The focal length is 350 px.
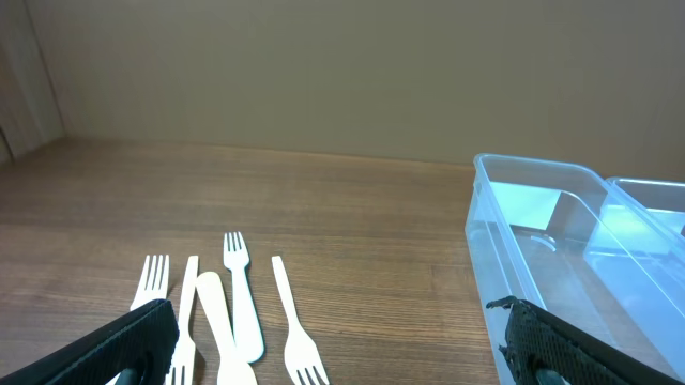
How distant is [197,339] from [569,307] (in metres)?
0.345

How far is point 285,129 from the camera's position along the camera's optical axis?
0.609m

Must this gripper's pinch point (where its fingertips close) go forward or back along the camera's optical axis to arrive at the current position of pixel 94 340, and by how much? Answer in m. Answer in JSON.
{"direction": "back", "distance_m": 0.027}

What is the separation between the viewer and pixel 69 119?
62.2 centimetres

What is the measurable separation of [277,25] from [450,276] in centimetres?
43.4

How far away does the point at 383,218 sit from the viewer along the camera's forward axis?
45.4 centimetres

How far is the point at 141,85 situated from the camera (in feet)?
1.915

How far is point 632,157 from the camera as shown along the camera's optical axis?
0.598 meters

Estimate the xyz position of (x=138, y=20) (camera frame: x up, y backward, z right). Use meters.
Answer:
(0.269, -0.534, -0.318)

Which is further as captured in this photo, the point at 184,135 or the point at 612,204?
the point at 184,135

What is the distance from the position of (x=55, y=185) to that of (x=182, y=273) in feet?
0.939

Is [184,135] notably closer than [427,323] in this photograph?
No

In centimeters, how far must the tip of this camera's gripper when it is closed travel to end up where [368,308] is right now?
23.9

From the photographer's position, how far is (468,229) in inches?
16.83

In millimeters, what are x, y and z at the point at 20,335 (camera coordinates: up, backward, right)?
(-113, -274, -256)

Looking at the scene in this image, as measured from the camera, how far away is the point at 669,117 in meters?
0.559

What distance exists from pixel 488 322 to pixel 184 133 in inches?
22.30

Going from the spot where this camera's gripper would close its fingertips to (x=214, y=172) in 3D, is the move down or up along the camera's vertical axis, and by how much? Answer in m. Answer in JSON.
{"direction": "up", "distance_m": 0.066}

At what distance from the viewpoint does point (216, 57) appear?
21.83 inches

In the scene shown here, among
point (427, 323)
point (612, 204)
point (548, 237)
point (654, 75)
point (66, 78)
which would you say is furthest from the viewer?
point (66, 78)

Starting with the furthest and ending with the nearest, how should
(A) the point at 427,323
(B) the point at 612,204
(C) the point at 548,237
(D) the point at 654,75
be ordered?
1. (D) the point at 654,75
2. (C) the point at 548,237
3. (B) the point at 612,204
4. (A) the point at 427,323

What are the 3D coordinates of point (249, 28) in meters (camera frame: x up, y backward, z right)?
(0.254, -0.530, -0.143)

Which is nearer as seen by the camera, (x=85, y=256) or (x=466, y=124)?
(x=85, y=256)

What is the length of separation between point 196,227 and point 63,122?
0.430m

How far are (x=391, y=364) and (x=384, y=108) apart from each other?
1.360ft

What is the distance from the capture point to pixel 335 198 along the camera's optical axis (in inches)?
19.41

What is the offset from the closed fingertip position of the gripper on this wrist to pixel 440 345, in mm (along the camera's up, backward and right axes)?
(-95, -196, 83)
